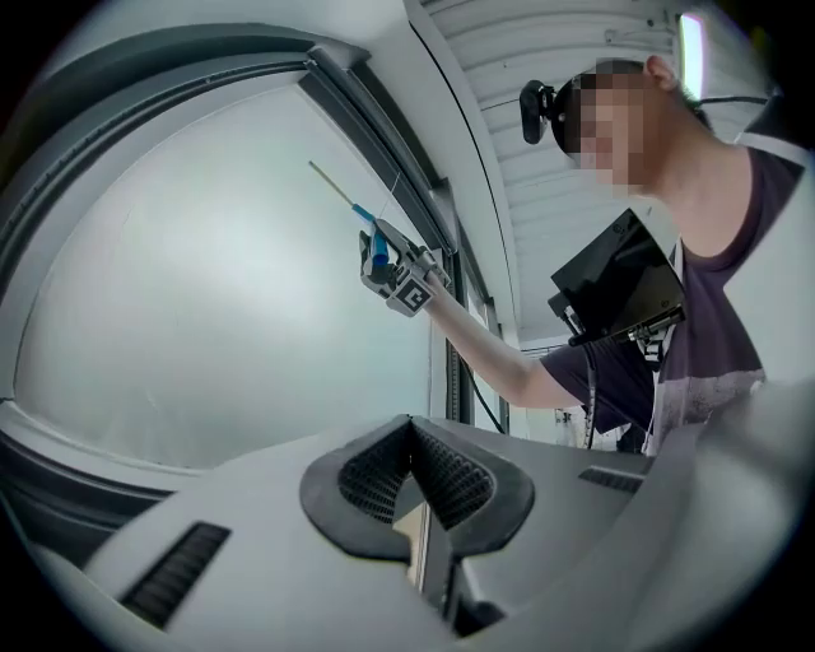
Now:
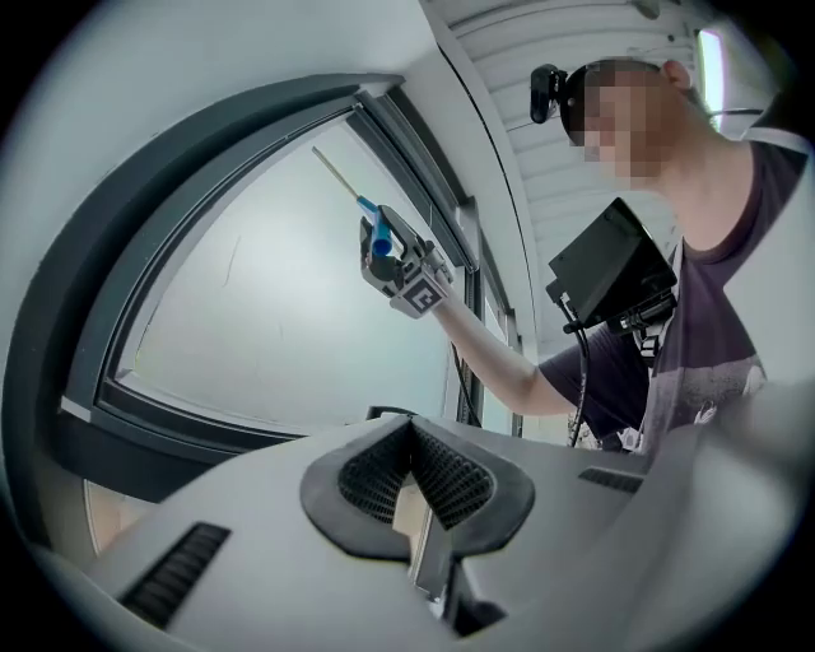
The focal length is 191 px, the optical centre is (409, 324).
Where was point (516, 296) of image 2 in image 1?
[494, 282]
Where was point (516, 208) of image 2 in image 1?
[493, 192]
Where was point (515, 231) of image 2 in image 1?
[491, 215]
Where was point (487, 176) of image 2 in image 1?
[461, 156]
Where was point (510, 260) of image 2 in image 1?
[487, 246]
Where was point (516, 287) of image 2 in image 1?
[494, 273]
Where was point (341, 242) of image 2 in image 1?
[281, 210]
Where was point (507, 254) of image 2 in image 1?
[484, 239]
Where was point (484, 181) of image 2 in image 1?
[459, 164]
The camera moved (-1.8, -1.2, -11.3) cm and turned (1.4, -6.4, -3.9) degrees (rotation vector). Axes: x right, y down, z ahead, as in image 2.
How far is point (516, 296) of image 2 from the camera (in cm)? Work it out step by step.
In image 1: (494, 282)
Lens distortion: too large to triangulate
Estimated depth ≈ 217.4 cm
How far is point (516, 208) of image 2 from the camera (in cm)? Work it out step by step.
In image 1: (493, 192)
Lens distortion: too large to triangulate
Estimated depth ≈ 128.7 cm
